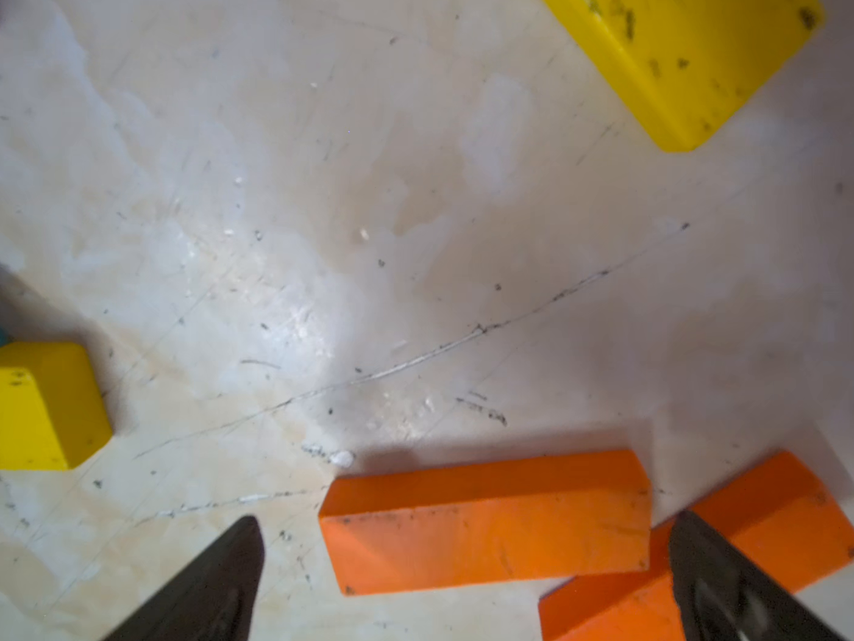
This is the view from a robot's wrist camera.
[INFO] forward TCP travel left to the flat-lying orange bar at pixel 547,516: 1.4 centimetres
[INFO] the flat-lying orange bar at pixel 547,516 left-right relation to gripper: right
